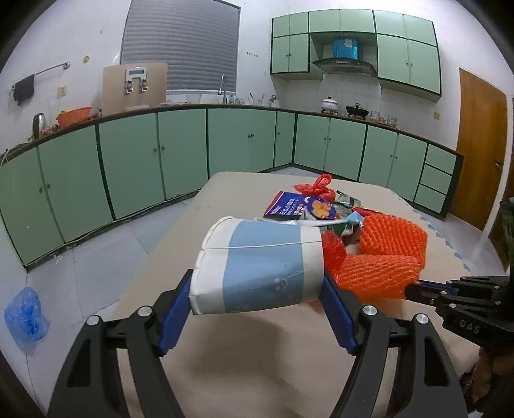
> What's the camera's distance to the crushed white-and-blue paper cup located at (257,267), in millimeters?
It's roughly 105mm from the lens.
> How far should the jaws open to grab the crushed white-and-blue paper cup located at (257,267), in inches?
Roughly 2.9in.
